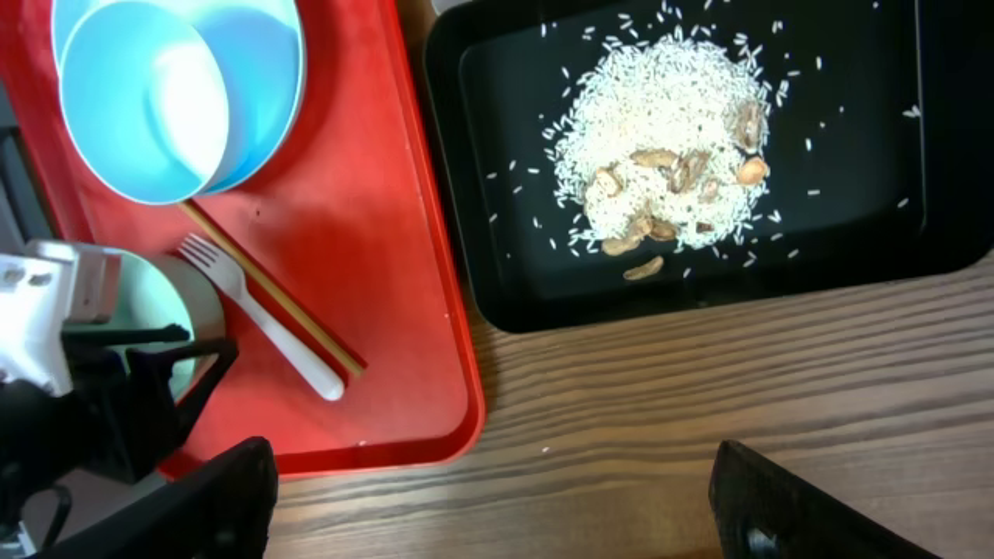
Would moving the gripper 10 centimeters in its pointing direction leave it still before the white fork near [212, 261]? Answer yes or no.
yes
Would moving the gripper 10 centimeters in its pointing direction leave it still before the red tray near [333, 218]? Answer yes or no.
yes
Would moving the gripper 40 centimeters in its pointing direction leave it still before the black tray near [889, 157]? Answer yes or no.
no
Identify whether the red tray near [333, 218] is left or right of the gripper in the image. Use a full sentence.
Aligning the TCP with the red tray near [333, 218] requires a shift to the left.
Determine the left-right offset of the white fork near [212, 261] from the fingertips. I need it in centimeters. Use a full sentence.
To line the gripper up with the white fork near [212, 261], it needs to move 20.8 centimeters left.
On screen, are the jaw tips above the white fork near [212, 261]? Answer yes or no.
No.
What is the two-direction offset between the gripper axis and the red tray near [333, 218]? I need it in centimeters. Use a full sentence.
To line the gripper up with the red tray near [333, 218] in its own frame, it should move 11.2 centimeters left and 3.6 centimeters down.
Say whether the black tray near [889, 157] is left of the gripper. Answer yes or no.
no
